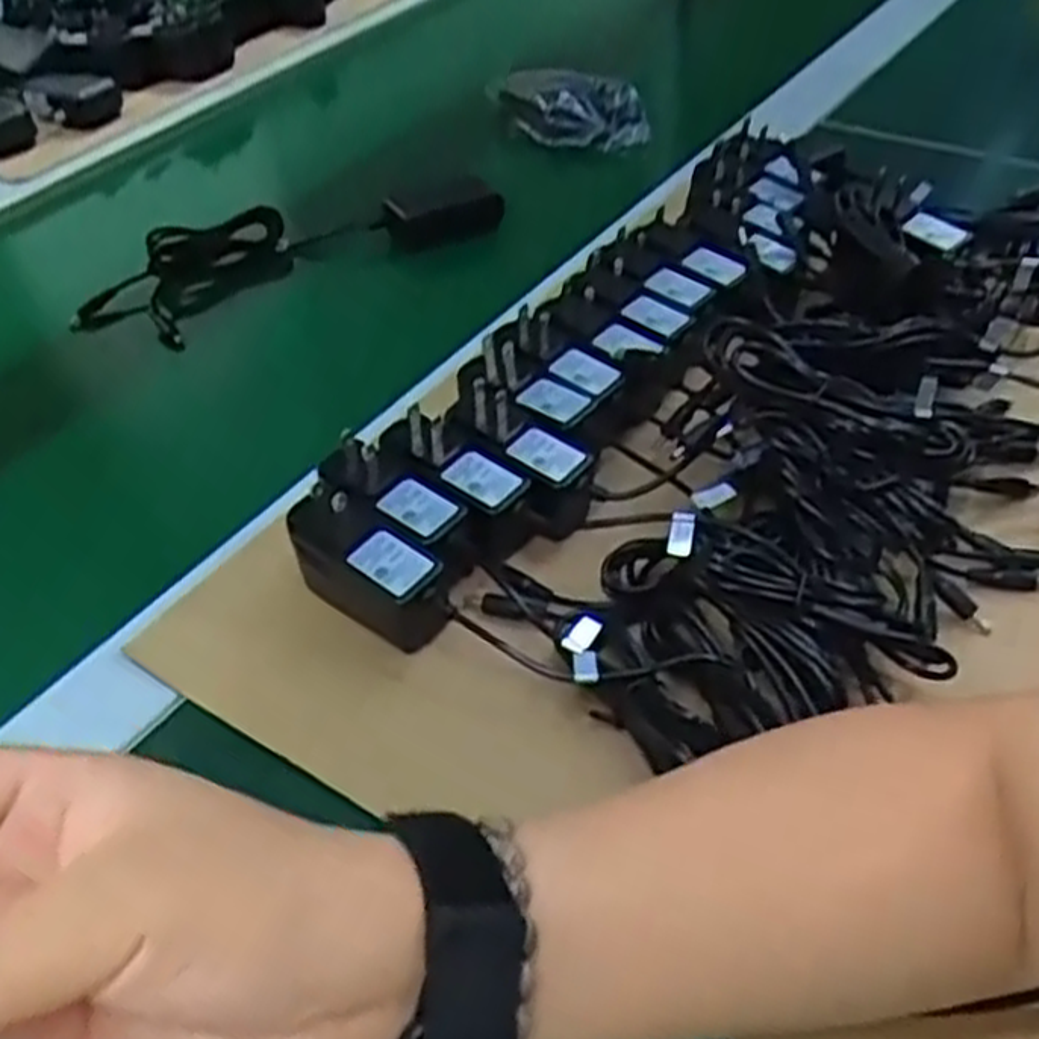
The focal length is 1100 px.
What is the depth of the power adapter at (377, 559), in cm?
45.0
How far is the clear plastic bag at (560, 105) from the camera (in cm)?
84.0
